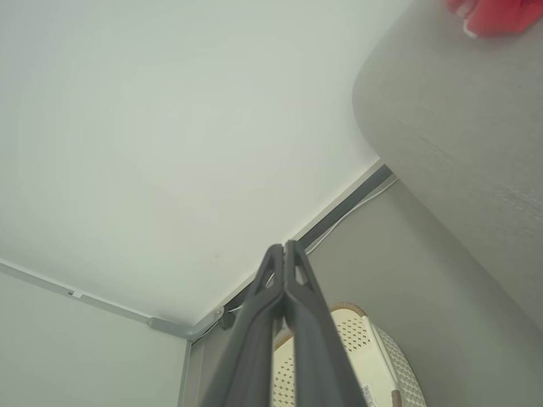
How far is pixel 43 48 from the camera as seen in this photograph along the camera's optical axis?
0.579m

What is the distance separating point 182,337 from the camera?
1.062 m

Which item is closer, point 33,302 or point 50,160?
point 50,160

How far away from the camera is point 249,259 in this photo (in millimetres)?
959

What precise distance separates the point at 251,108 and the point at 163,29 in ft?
0.764

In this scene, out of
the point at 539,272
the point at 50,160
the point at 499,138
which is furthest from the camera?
the point at 50,160

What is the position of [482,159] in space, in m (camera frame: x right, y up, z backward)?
(0.173, 0.037, -0.224)

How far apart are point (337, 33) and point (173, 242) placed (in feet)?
2.353

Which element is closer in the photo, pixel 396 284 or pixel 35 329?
pixel 396 284

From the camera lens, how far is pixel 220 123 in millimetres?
701

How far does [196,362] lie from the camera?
3.400 ft

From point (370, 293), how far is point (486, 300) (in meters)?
0.240

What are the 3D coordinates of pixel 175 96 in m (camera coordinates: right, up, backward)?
(-0.218, 0.242, -0.660)

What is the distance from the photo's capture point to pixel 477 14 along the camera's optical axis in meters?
0.240

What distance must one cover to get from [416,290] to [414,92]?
410mm

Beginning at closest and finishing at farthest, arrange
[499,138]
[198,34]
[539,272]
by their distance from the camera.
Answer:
1. [539,272]
2. [499,138]
3. [198,34]

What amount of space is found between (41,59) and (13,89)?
0.323ft

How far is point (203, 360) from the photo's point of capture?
105.2 centimetres

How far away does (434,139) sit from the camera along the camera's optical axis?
0.283 meters

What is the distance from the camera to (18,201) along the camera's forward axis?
745mm

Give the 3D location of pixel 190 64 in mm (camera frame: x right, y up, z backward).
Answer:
(-175, 300, -626)

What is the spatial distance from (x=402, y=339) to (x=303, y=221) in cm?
45.8

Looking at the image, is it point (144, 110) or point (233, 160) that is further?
point (233, 160)
